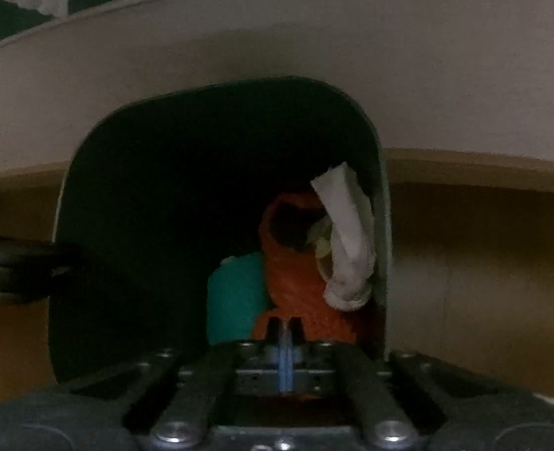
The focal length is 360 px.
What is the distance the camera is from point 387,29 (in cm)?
22.0

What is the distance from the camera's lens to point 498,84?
25.2 cm

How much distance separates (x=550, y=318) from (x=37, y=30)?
0.611 metres

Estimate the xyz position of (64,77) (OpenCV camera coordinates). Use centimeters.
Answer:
(-20.3, -14.3, 28.5)

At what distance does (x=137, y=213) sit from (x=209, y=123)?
11.6cm

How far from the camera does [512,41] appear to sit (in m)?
0.198

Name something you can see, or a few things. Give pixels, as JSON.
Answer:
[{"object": "bin", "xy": [384, 224]}, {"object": "net bag", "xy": [293, 279]}]

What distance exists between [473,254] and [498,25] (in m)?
0.287

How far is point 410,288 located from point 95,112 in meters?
0.413

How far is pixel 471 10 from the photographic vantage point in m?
0.182

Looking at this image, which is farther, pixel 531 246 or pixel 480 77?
pixel 531 246

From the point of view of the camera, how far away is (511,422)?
0.050m

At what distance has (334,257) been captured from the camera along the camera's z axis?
0.274 metres

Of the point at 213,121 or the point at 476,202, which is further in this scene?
the point at 476,202

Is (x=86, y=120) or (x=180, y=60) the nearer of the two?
(x=180, y=60)

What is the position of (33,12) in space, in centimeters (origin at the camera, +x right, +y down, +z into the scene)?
(-16.7, -14.7, 17.6)

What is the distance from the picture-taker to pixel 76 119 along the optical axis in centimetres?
36.9

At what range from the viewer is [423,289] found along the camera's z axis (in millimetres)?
402
